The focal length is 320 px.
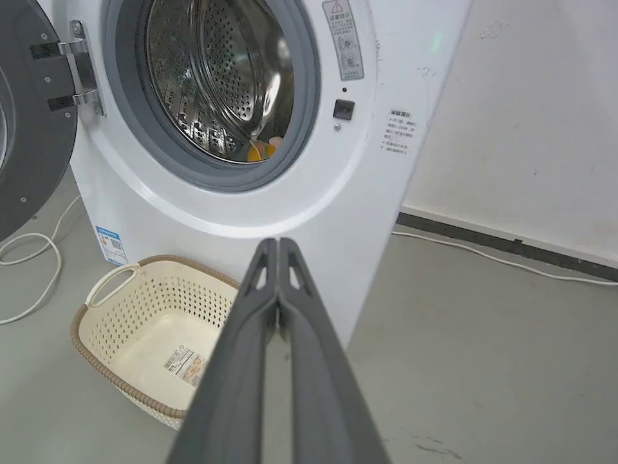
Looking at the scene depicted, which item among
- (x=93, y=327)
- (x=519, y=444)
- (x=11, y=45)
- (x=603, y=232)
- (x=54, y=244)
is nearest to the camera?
(x=11, y=45)

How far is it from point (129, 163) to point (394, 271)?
27.31 inches

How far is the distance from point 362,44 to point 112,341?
62.7cm

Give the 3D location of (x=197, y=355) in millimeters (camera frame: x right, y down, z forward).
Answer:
(-221, 246, 604)

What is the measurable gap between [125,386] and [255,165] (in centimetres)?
36.9

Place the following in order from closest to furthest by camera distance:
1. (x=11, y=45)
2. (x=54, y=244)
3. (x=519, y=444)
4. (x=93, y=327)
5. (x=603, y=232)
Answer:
(x=11, y=45)
(x=93, y=327)
(x=519, y=444)
(x=54, y=244)
(x=603, y=232)

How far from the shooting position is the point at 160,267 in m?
0.602

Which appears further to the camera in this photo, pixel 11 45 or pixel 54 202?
pixel 54 202

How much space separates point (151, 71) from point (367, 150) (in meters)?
0.404

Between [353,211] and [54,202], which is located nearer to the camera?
[353,211]

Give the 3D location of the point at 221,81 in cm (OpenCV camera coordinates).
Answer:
(-22.6, -38.9, 78.5)

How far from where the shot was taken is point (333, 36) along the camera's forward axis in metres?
0.343

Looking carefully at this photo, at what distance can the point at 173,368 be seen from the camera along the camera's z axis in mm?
576

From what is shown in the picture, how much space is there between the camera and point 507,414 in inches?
24.30

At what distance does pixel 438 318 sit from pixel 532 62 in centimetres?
60.6

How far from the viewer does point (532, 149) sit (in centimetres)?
82.5

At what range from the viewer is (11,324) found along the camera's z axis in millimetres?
590

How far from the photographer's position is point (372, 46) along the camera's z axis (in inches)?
13.10

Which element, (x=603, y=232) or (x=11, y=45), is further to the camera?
(x=603, y=232)

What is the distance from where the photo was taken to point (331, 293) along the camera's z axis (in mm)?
541

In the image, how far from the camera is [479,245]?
3.279 ft

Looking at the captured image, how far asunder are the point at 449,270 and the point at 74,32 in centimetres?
96.9

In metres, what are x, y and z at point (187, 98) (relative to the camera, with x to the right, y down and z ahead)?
(-0.303, -0.333, 0.746)
